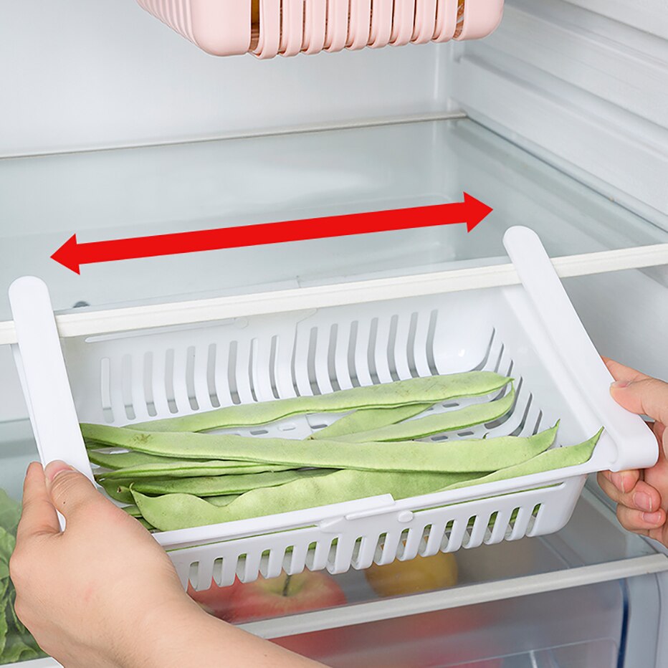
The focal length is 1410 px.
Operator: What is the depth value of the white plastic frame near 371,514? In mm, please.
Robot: approx. 657 millimetres
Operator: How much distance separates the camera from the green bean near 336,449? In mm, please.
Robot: approx. 712 millimetres
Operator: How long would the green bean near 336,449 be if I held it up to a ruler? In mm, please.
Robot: approx. 234 millimetres
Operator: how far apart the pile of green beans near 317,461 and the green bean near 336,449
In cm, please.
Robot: approx. 1.3 centimetres
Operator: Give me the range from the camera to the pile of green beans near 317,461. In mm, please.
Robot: approx. 705 millimetres
